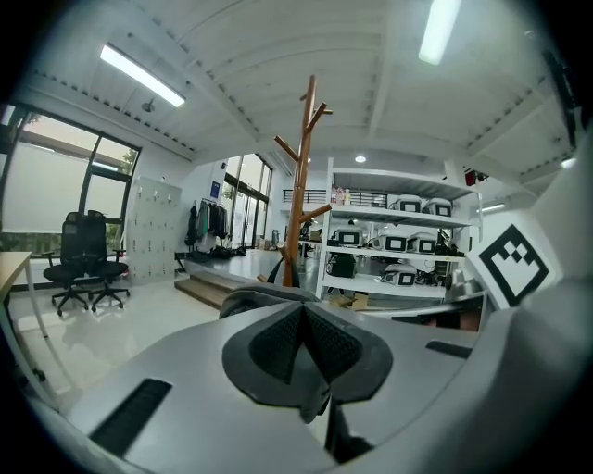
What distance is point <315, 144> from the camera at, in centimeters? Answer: I'd estimate 202.5cm.
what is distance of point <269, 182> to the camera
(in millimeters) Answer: It's roughly 7044mm from the lens.
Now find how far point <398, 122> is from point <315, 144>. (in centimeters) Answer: Approximately 134.0cm.
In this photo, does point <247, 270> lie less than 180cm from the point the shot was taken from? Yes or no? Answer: No.
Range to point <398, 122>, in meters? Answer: I'd say 1.445m.
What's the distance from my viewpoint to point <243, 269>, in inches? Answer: Looks like 111.0in.
